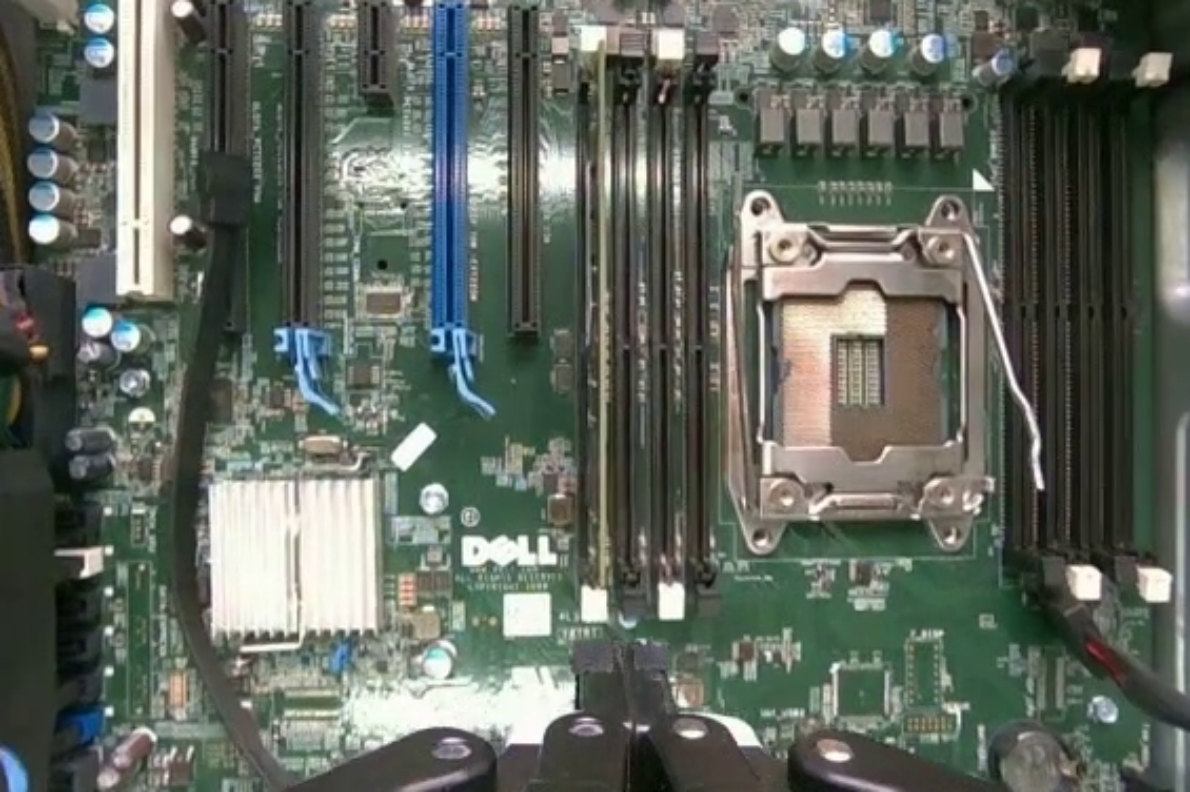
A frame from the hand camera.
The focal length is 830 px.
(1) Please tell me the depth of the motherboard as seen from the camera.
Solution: 23.4 cm
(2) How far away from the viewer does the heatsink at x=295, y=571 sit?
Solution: 22.5 cm
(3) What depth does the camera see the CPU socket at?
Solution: 23.6 cm
